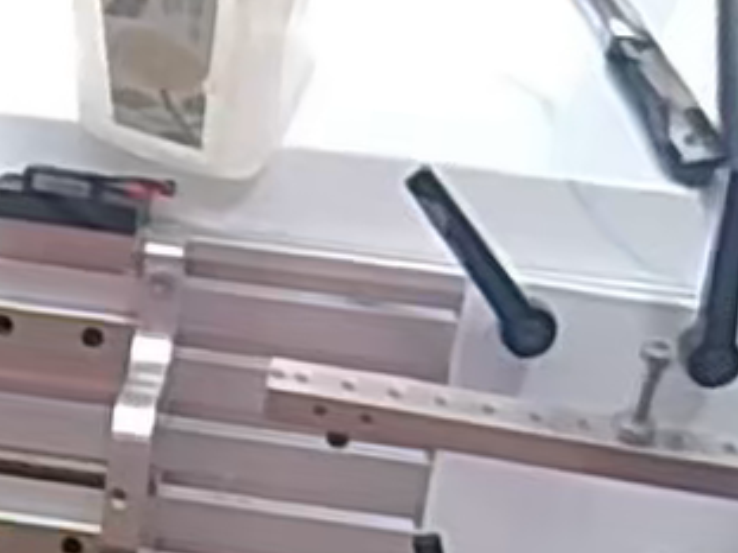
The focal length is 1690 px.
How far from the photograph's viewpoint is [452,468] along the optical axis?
45.9cm

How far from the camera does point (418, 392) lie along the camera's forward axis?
1.196 feet

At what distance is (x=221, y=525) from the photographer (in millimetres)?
471

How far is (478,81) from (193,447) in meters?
0.129

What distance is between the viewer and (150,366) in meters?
0.438

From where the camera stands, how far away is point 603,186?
18.29 inches

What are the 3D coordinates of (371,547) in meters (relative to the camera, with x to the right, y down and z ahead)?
(0.001, 0.075, 0.472)

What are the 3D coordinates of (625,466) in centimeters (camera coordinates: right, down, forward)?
(5.3, 4.0, 36.3)

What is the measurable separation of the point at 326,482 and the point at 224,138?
0.100 m

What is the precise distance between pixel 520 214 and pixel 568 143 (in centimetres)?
2.4

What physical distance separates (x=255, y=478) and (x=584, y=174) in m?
0.121

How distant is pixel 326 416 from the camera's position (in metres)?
0.365

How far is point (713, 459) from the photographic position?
1.188 feet

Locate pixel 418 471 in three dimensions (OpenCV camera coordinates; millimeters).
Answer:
(13, 53, 467)

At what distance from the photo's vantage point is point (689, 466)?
0.363 m

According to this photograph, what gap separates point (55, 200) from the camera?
1.447 ft
